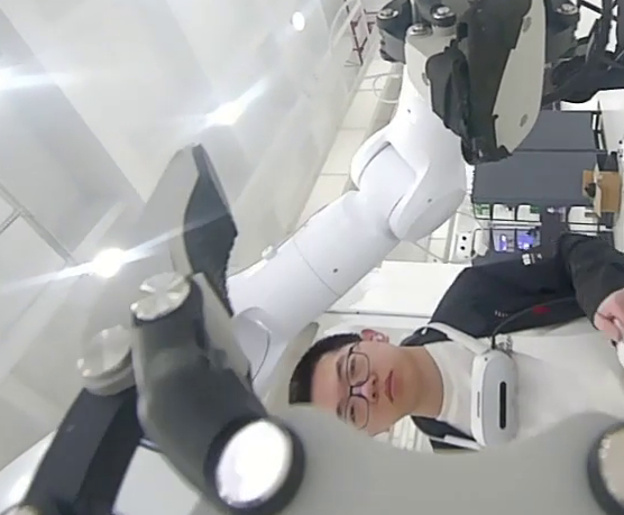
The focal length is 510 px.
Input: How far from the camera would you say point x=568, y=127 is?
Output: 356 centimeters
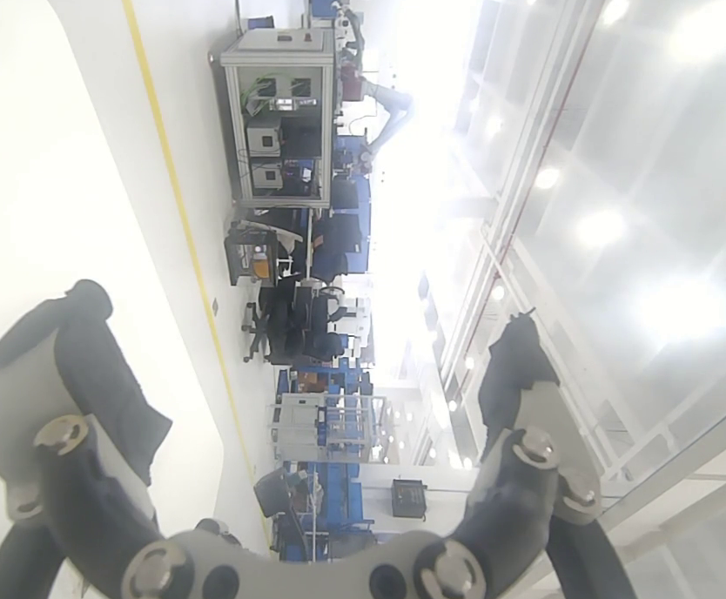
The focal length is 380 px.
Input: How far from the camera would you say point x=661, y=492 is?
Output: 507 centimeters
